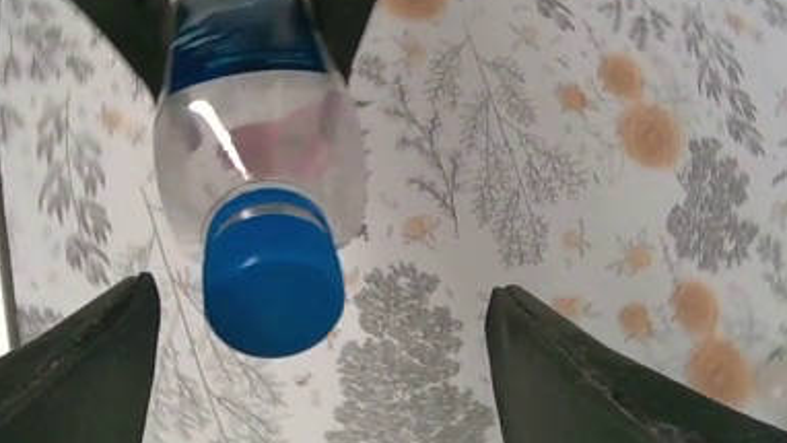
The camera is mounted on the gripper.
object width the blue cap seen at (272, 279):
2.9 cm
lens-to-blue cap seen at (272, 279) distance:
16.7 cm
